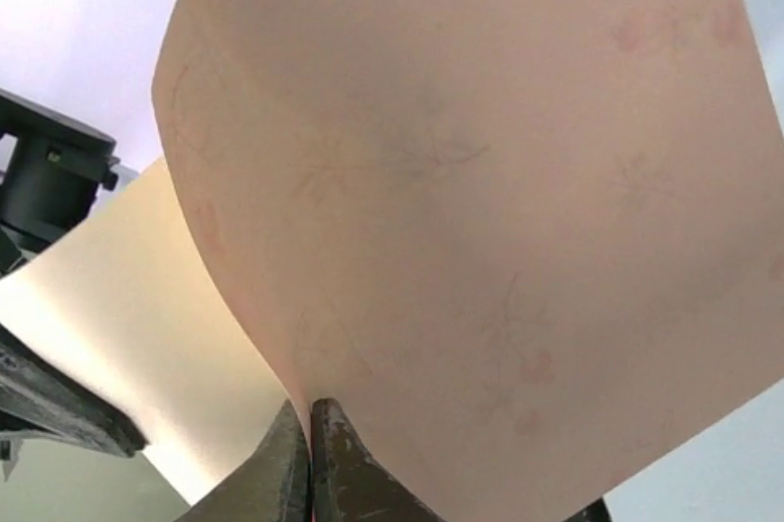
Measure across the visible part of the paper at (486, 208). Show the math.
Real size ≈ 13.1 cm
Edges: (216, 286), (776, 125)
Size in the image = √((776 − 216)² + (286 − 125)²) = 583 px
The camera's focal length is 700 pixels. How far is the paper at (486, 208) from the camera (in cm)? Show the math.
Depth = focal length × real size / size in the image = 700 × 13.1 / 583 = 15.7 cm
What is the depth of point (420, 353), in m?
0.151
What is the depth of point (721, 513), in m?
0.356
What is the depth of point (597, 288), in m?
0.158
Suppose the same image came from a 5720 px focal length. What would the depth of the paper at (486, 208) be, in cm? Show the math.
Depth = focal length × real size / size in the image = 5720 × 13.1 / 583 = 128.5 cm
